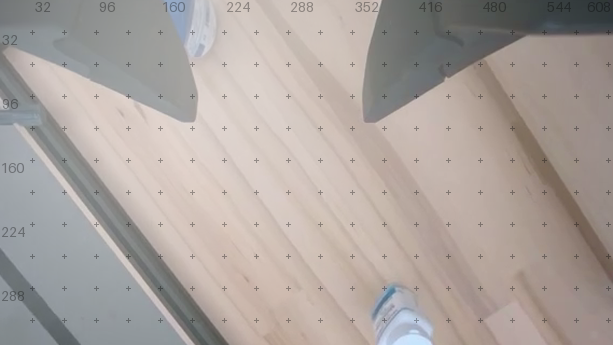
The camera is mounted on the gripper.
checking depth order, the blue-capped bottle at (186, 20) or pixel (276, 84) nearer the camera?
the blue-capped bottle at (186, 20)
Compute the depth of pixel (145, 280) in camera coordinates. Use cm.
39.0 centimeters
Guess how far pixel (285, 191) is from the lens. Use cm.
37.8 centimeters
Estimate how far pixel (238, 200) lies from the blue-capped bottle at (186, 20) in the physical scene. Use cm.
18.5 centimeters
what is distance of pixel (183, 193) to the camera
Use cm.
38.5 centimeters
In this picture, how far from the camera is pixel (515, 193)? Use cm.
36.5 centimeters
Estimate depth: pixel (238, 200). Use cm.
38.3 centimeters
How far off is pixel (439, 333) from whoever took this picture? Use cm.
39.2 centimeters
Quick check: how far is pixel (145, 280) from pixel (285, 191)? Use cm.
18.7 centimeters
